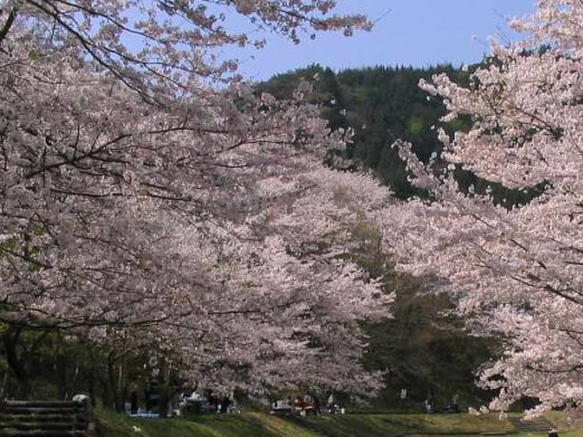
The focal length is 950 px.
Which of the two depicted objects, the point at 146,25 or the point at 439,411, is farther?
the point at 439,411

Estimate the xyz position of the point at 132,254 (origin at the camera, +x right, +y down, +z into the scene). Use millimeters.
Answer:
(-1647, 383, 10223)

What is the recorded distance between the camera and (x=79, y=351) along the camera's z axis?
962 inches

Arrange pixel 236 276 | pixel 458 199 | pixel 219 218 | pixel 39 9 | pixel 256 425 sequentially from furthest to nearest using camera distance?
pixel 256 425 > pixel 236 276 > pixel 458 199 > pixel 219 218 > pixel 39 9

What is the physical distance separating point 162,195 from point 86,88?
1.21 meters

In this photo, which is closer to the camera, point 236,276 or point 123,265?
point 123,265

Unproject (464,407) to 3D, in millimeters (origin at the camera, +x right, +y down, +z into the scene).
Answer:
(10307, 11317, 55982)

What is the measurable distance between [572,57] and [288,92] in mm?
3862

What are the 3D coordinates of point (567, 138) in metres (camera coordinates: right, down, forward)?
(3.19, -0.94, 10.85)

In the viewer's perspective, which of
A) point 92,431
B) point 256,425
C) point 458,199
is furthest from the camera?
point 256,425

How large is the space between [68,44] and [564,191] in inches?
226

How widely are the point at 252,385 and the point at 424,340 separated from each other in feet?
72.6

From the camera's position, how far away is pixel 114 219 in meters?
9.87

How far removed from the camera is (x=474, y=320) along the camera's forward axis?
1695 cm

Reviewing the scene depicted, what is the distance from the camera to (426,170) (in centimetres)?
1154

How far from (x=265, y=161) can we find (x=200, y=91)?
44.0 inches

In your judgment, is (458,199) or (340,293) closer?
(458,199)

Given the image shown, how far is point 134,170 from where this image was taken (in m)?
8.93

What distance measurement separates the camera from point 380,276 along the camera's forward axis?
4027cm

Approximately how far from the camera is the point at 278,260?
2597 centimetres

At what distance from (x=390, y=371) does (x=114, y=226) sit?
41.0 meters

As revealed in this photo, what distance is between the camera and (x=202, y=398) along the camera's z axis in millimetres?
36758

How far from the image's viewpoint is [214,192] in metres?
9.46
